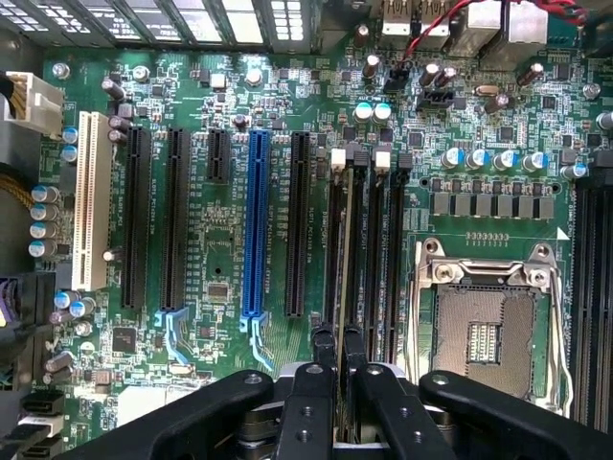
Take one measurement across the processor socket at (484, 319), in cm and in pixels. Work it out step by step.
Physical size: about 7.7 cm
Edges: (409, 309), (562, 330)
Size in the image = sqrt((562 - 409)^2 + (330 - 309)^2) = 154 px
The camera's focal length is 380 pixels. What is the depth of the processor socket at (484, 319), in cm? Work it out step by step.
Depth = focal length * physical size / size in the image = 380 * 7.7 / 154 = 19.0 cm
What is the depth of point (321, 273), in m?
0.191
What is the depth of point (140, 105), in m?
0.193
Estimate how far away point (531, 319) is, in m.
0.187
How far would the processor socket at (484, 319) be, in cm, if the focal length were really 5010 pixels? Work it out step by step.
Depth = focal length * physical size / size in the image = 5010 * 7.7 / 154 = 250.5 cm
